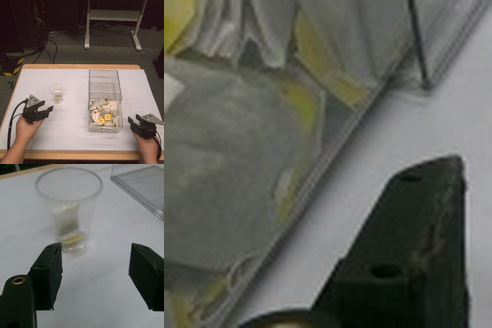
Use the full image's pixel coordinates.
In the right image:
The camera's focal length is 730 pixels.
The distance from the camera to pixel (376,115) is 184 mm.
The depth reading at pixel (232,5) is 138 mm.
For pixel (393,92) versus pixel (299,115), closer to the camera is pixel (299,115).
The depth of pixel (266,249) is 154 mm.
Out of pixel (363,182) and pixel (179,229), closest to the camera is pixel (179,229).
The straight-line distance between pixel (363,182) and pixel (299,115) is 25 mm.
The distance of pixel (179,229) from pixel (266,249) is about 22 mm.
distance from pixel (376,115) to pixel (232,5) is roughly 56 mm
